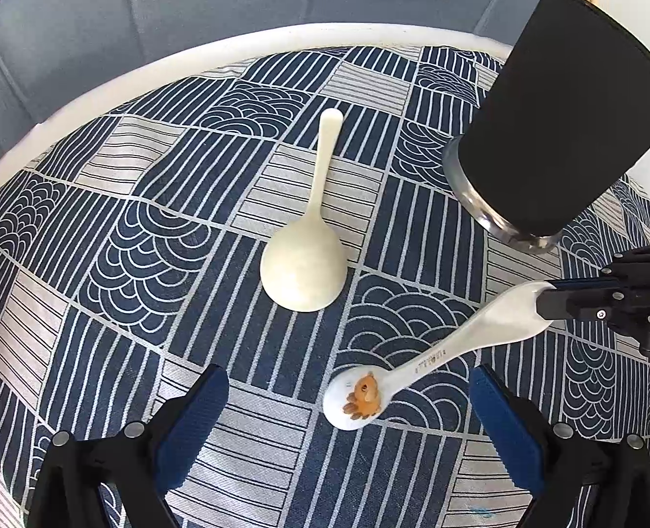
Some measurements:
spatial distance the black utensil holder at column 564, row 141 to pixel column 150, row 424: 21.3 cm
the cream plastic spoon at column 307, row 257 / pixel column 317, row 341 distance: 3.9 cm
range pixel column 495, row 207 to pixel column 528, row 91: 8.2 cm
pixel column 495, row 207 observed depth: 17.4 cm
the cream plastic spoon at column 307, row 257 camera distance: 14.0 cm
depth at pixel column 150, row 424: 6.8 cm
